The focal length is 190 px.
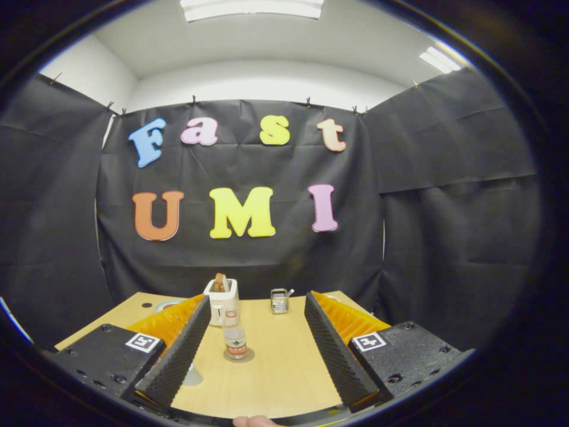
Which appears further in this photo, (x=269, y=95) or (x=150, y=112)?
(x=269, y=95)

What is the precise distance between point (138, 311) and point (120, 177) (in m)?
0.891

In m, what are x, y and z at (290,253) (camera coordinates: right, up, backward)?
(0.033, -0.244, -1.021)

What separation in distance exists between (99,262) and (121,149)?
0.848 m

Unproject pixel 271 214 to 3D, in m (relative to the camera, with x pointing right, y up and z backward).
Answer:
(-0.070, -0.009, -1.032)

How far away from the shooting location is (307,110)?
1189mm

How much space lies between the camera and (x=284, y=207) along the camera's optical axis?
3.457 ft

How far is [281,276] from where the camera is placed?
0.999 meters

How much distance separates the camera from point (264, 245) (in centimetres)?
99.9

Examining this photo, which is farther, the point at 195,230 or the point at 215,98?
the point at 215,98

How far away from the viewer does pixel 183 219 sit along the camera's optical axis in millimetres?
927

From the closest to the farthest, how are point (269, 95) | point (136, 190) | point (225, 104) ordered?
point (136, 190), point (225, 104), point (269, 95)

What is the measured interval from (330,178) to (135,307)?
1.318 metres

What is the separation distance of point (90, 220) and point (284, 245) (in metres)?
1.183

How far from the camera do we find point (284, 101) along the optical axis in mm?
1165

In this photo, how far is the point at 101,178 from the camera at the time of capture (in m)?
0.782

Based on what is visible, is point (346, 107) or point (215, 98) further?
point (346, 107)

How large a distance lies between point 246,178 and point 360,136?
89.6 centimetres

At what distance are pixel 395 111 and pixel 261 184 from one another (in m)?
1.068

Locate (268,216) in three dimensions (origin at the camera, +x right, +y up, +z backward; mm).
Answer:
(-82, -16, -1027)

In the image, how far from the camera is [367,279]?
1122 millimetres

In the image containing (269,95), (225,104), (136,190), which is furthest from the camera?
(269,95)

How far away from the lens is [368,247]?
113.5cm
